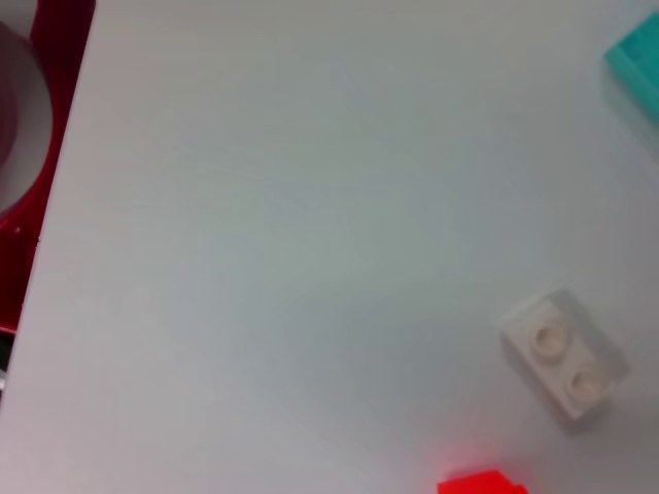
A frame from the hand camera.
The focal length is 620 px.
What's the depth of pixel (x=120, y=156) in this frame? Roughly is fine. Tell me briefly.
The camera sees pixel (x=120, y=156) at a depth of 19 centimeters.
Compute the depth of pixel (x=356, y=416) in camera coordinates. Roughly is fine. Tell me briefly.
Looking through the camera, pixel (x=356, y=416) is about 18 centimeters away.
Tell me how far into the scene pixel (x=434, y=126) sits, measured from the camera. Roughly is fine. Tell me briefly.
Along the camera's viewing axis, pixel (x=434, y=126) is 19 centimeters out.
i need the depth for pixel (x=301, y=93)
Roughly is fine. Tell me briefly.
The image puts pixel (x=301, y=93) at a depth of 19 centimeters.
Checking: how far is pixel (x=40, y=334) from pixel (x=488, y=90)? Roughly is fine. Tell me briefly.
Pixel (x=40, y=334) and pixel (x=488, y=90) sit about 15 centimeters from each other.
